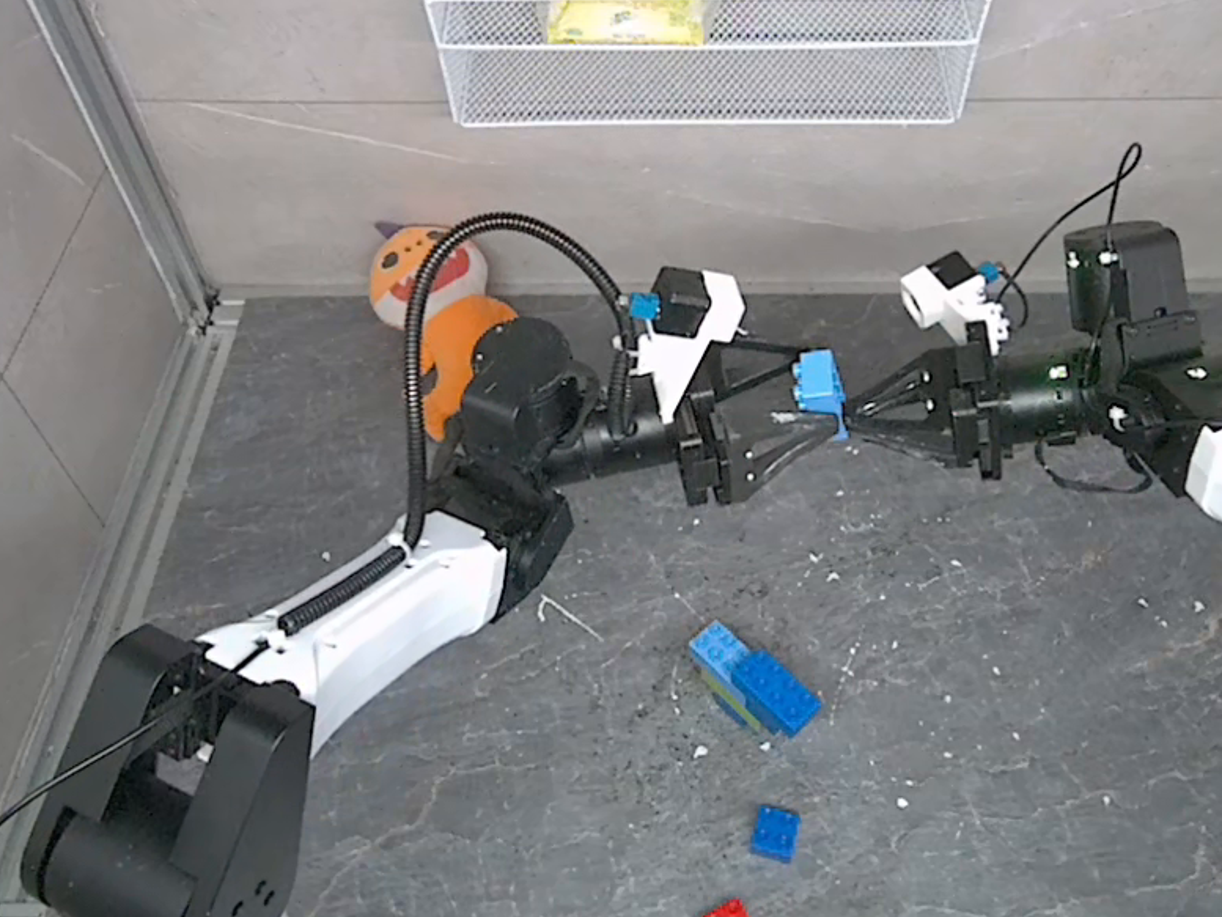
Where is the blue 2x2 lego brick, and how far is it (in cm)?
(776, 834), 85.0 cm
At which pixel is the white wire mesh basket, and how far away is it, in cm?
(598, 22), 88.3 cm
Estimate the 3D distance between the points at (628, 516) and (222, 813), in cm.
60.9
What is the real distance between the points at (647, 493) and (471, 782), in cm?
30.1
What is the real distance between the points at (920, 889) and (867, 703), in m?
0.147
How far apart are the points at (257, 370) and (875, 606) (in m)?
0.663
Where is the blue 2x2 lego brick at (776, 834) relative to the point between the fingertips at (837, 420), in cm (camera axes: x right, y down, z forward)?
-3.2, 30.9, 10.0
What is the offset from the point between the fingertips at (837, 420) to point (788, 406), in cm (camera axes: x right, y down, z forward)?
-3.6, -1.0, -4.6
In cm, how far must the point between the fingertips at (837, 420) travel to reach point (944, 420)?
7.4
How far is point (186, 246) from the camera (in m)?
1.202
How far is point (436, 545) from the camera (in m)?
0.619
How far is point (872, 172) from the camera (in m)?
1.152
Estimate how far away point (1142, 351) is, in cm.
66.7
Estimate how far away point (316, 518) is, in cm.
106.2
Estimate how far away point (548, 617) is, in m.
0.991
